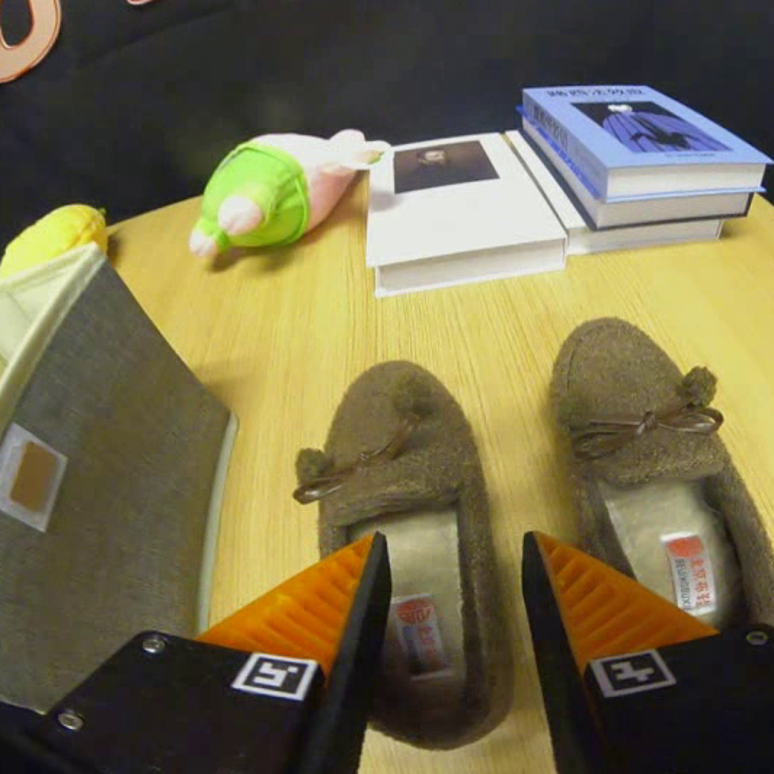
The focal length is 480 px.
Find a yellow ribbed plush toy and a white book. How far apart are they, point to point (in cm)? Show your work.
Yellow ribbed plush toy: at (72, 226), depth ≈ 41.8 cm
White book: at (460, 214), depth ≈ 39.8 cm
Difference across the image ≈ 46.9 cm
Depth difference = 41.8 - 39.8 = 2.0 cm
Total distance = sqrt(difference across the image^2 + depth difference^2) = sqrt(46.9^2 + 2.0^2) = 46.9 cm
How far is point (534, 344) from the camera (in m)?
0.33
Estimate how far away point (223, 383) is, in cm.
32.5
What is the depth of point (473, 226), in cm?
38.3
